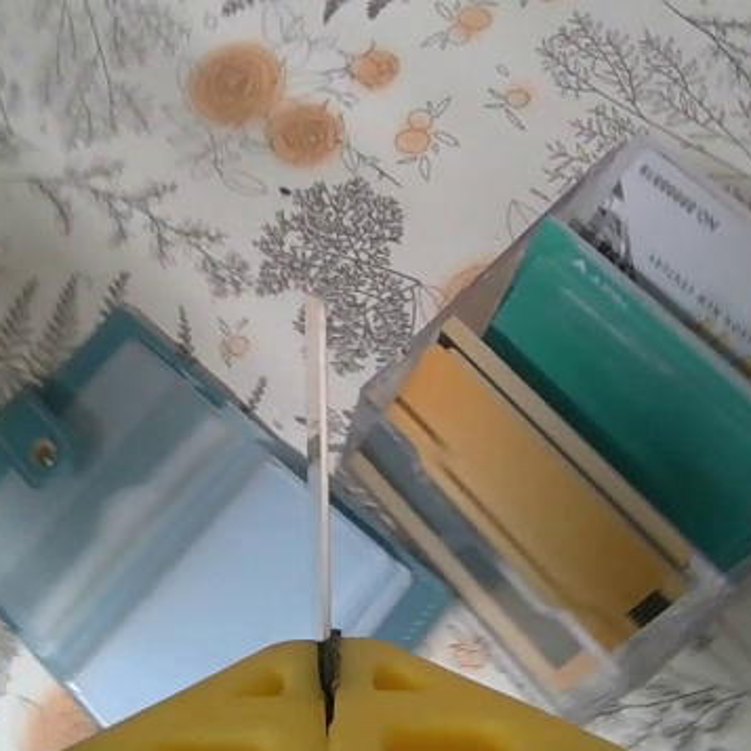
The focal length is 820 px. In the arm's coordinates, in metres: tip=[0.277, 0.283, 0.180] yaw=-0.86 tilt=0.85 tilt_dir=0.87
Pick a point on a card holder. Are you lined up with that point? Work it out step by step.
Card holder: pixel (129, 518)
Going straight down, the gripper lands at: (424, 702)
Error right in the image ≈ -0.092 m
Error up in the image ≈ 0.058 m
Image right, in the arm's axes = (cos(yaw), sin(yaw)) = (cos(-0.86), sin(-0.86)) = (0.652, -0.758)
Image up, in the arm's axes = (-sin(yaw), cos(yaw)) = (0.758, 0.652)
Move = error right × image right + error up × image up = -0.092 × (0.652, -0.758) + 0.058 × (0.758, 0.652) = (-0.016, 0.108) m
Goal = tip + move = (0.277, 0.283) + (-0.016, 0.108) = (0.261, 0.391) m
Length of the move = √((-0.016)² + 0.108²) = 0.109 m
Lined up (within 0.02 m)? 0.109 ≥ 0.02, so no
